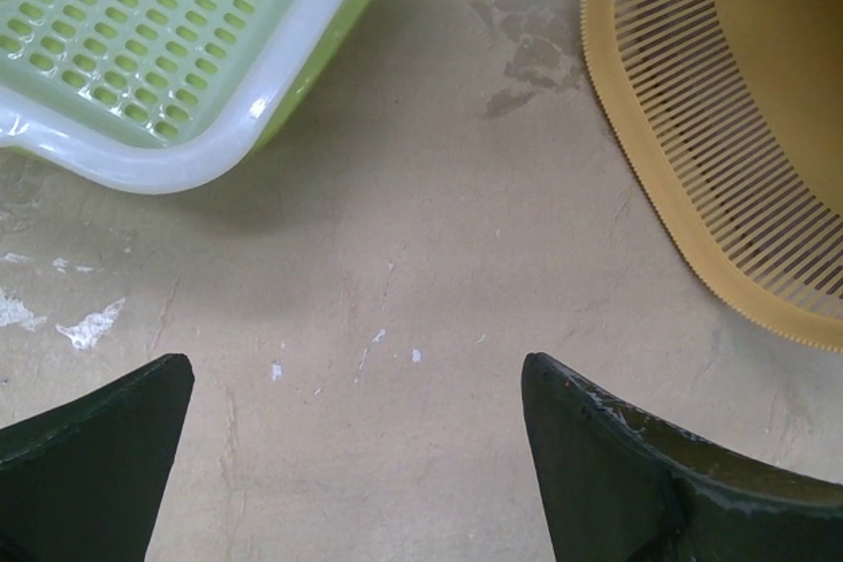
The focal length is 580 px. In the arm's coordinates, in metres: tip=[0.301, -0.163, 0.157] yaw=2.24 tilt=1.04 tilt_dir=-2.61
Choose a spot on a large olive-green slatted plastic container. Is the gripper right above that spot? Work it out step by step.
Large olive-green slatted plastic container: pixel (124, 55)
Where the gripper would land: (303, 370)
Gap right in the image ~ -0.092 m
Gap up in the image ~ 0.149 m
Image right, in the arm's axes = (cos(yaw), sin(yaw)) = (cos(2.24), sin(2.24)) = (-0.620, 0.784)
Image up, in the arm's axes = (-sin(yaw), cos(yaw)) = (-0.784, -0.620)
Move = gap right * image right + gap up * image up = -0.092 * (-0.620, 0.784) + 0.149 * (-0.784, -0.620) = (-0.060, -0.165) m
New position = tip + move = (0.301, -0.163) + (-0.060, -0.165) = (0.241, -0.328) m
Distance to move = sqrt((-0.060)**2 + (-0.165)**2) = 0.176 m
Lined up (within 0.02 m)? 0.176 >= 0.02, so no
